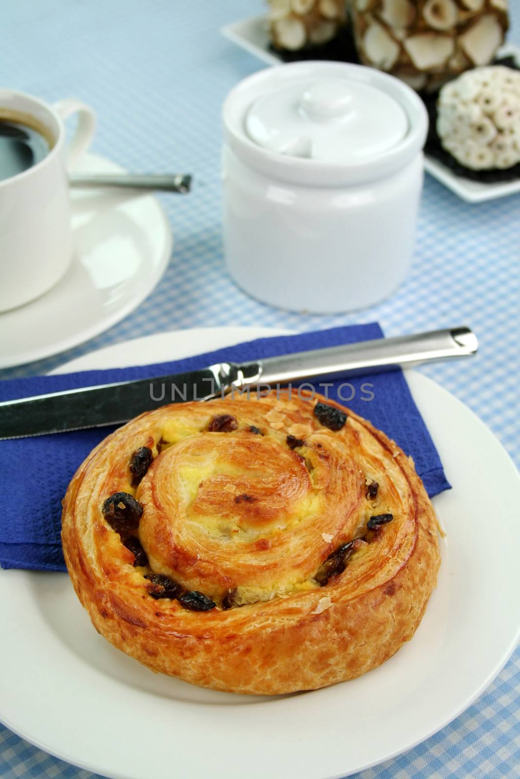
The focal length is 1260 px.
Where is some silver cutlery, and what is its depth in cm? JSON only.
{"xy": [134, 181], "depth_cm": 51.2}
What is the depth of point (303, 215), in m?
0.473
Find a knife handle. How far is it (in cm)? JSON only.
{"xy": [370, 355], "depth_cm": 43.1}
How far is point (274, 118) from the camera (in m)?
0.479
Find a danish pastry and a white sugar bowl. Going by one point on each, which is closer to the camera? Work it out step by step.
Danish pastry: pixel (252, 543), depth: about 36.4 cm
White sugar bowl: pixel (320, 185), depth: about 46.7 cm
Compare the depths: 36.4 < 46.7
Answer: danish pastry
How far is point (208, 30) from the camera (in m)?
0.681
